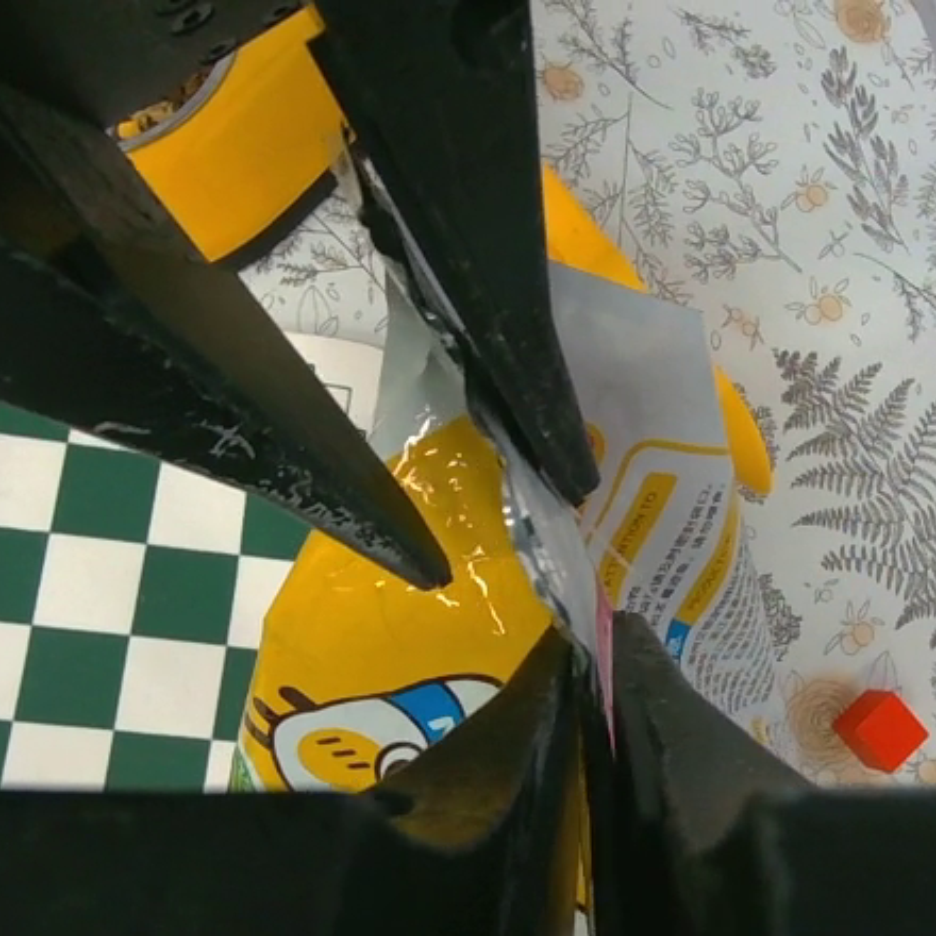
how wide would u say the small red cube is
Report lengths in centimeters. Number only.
3.1
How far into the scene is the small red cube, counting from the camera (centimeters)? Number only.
38.8
